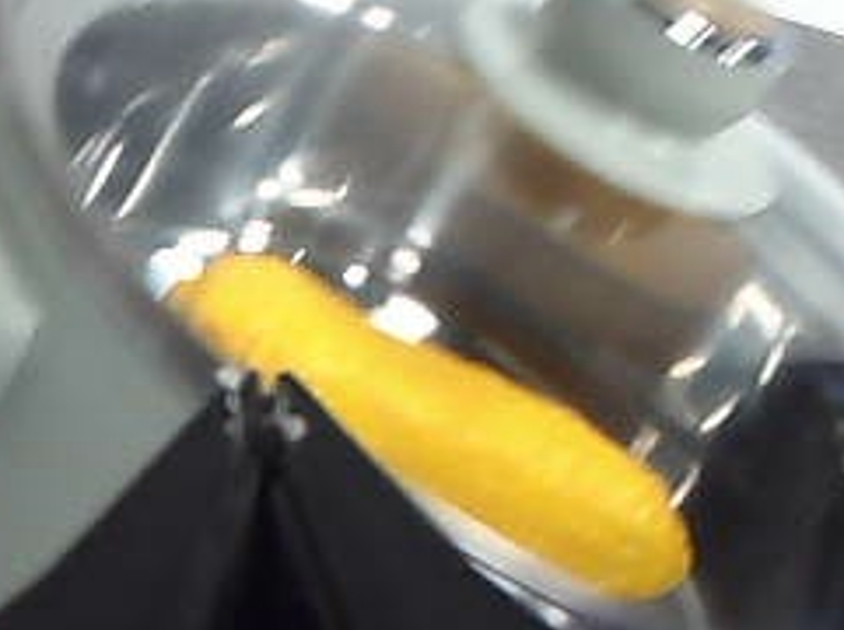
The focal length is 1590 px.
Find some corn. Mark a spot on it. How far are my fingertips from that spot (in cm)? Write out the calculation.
Where the fingertips would meet: at (260, 428), depth ≈ 13.3 cm
Corn: at (502, 453), depth ≈ 34.5 cm
Forward = object depth - fingertip depth = 34.5 - 13.3 = 21.2 cm
Right of the fingertips ≈ 5.2 cm
Down from the fingertips ≈ 4.8 cm
Straight-line distance = √(forward² + right² + down²) = √(21.2² + 5.2² + 4.8²) = 22.3 cm
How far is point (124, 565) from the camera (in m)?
0.097
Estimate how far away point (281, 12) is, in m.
0.389
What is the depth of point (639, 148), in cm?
28.3
